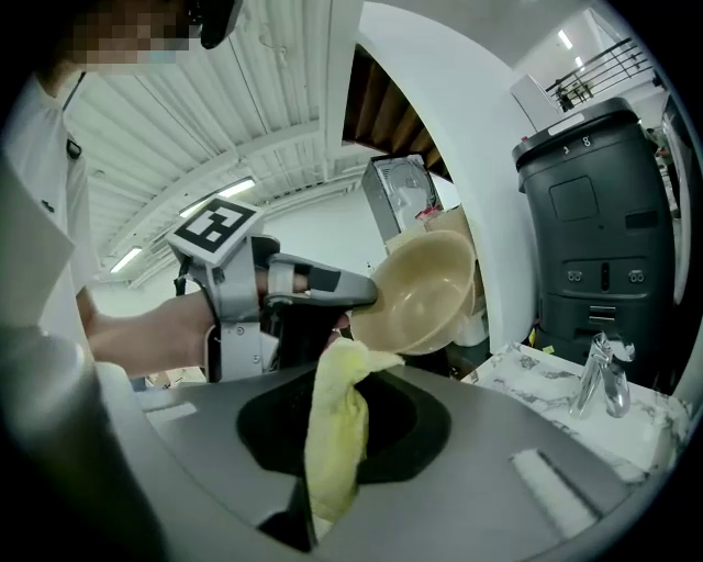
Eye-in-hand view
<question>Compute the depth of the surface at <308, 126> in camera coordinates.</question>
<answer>157 cm</answer>
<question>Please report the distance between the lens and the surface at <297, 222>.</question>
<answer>330 cm</answer>
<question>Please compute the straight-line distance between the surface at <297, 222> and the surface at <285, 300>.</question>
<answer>356 cm</answer>
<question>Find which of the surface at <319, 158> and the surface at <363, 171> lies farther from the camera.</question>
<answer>the surface at <363, 171></answer>
